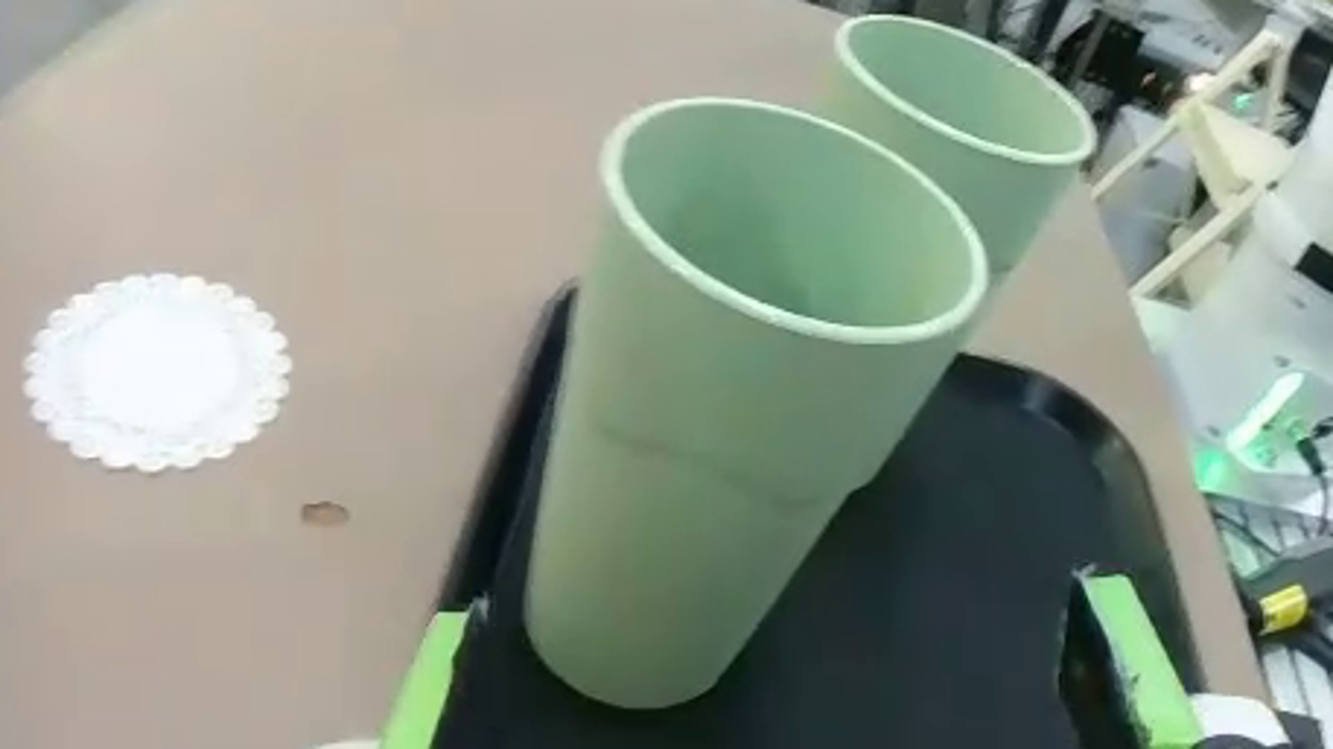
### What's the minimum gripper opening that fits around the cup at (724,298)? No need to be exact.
0.07 m

